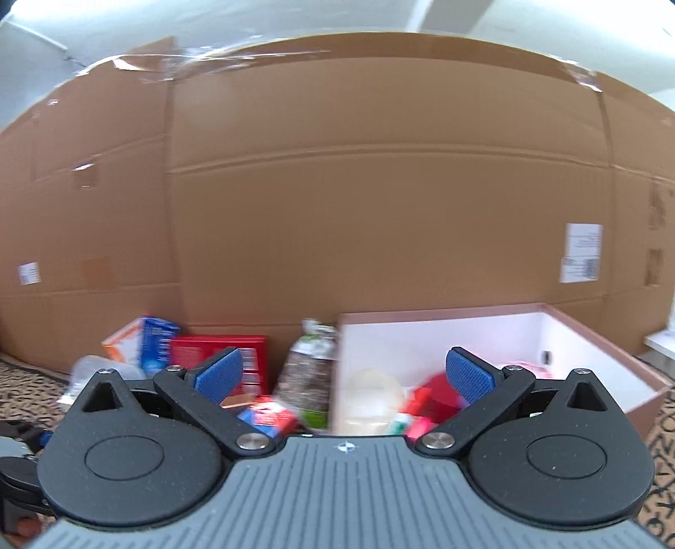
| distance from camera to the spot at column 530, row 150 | 34.6 centimeters |
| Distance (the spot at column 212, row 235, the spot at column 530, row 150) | 44.2 centimeters |
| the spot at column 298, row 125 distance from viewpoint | 35.3 centimeters |
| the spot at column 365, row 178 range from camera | 36.7 centimeters |
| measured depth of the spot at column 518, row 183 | 36.0 centimeters |
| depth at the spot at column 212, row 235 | 39.4 centimeters |
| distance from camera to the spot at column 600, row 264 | 38.6 centimeters |
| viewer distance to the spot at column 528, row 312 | 39.2 centimeters |
